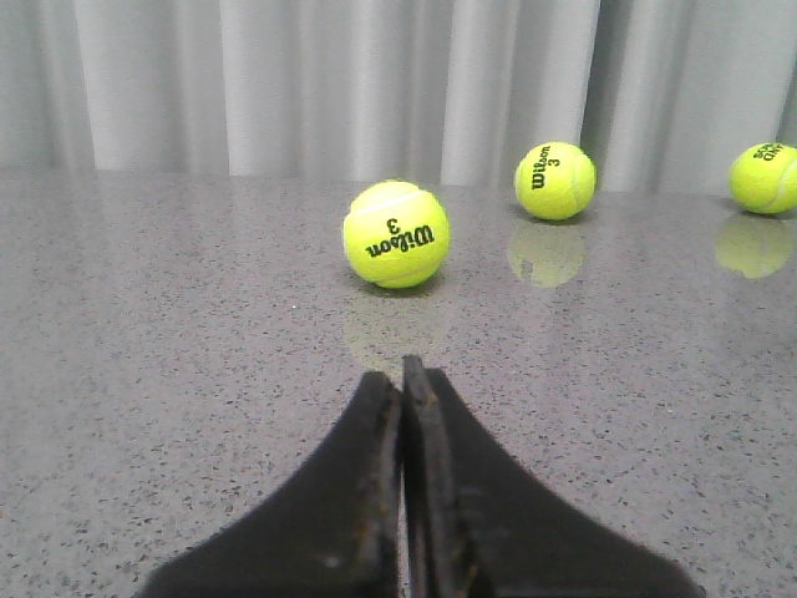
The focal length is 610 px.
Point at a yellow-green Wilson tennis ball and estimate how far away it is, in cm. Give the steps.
Position in the image: (762, 175)
Opposite edges: (762, 143), (762, 213)
Size in pixels = 213 - 143 = 70 px
True size: about 6.2 cm
Distance = focal length * true size / size in pixels = 610 * 6.2 / 70 = 54.0 cm
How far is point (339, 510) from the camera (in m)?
0.068
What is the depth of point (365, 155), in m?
0.608
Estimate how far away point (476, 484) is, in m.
0.072
